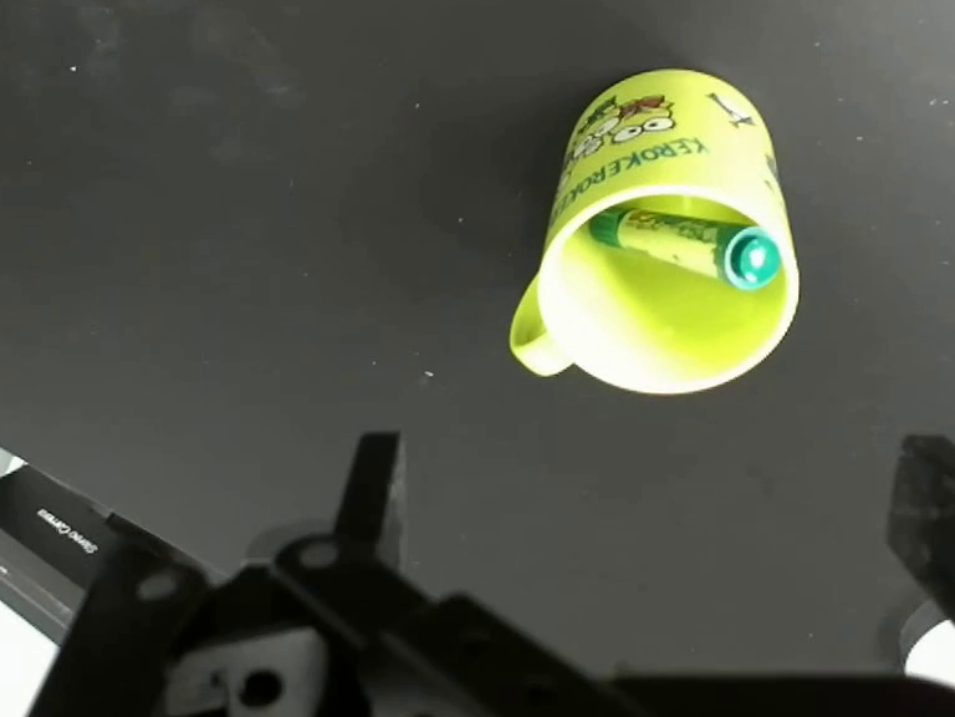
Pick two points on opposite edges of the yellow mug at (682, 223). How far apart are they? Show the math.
Real size ≈ 12.2 cm
Edge pixels: (631, 389), (727, 84)
Size in pixels = √((727 − 631)² + (389 − 84)²) = 320 px
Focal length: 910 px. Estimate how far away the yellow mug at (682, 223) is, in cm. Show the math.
Depth = focal length × real size ÷ size in pixels = 910 × 12.2 ÷ 320 = 34.7 cm
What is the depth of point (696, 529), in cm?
52.6
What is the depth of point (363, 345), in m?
0.477
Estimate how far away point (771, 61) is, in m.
0.349
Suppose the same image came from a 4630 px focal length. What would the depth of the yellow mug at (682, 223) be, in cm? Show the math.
Depth = focal length × real size ÷ size in pixels = 4630 × 12.2 ÷ 320 = 176.5 cm
